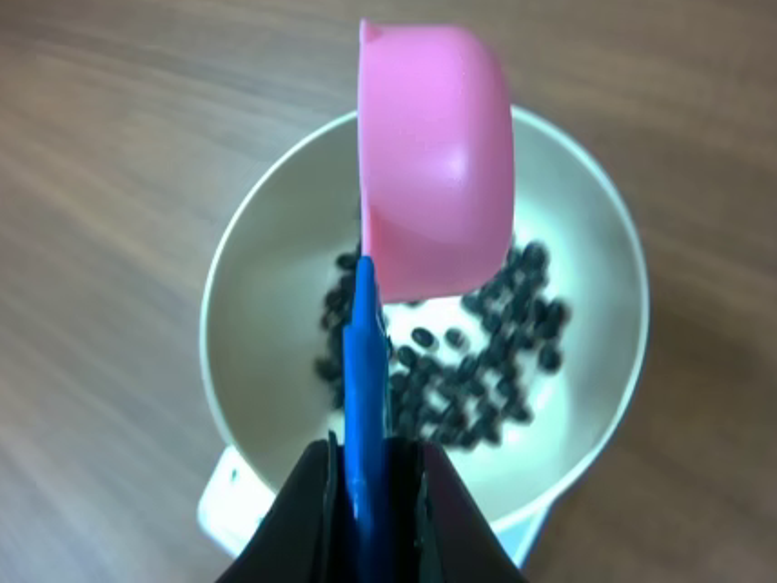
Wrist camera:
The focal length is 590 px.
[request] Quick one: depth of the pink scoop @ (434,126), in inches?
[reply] Somewhere near 4.9 inches.
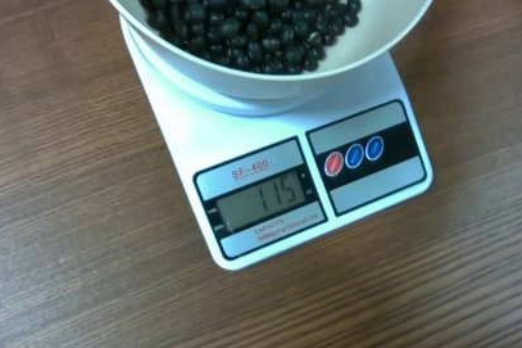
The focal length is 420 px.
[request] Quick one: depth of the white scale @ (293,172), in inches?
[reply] Somewhere near 10.0 inches.
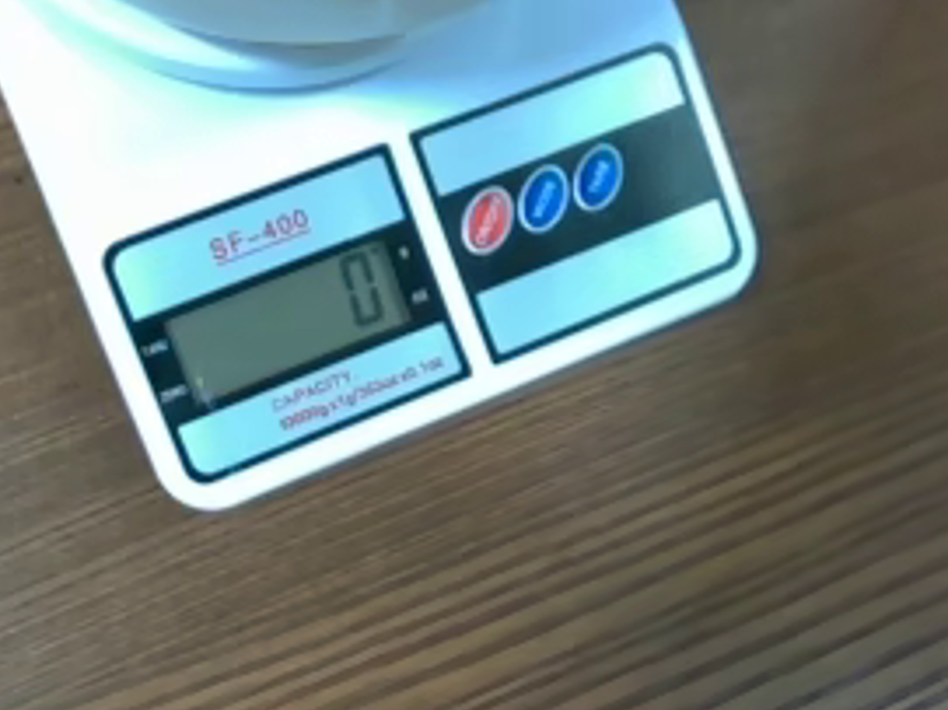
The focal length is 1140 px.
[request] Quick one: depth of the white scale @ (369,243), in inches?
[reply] Somewhere near 9.9 inches.
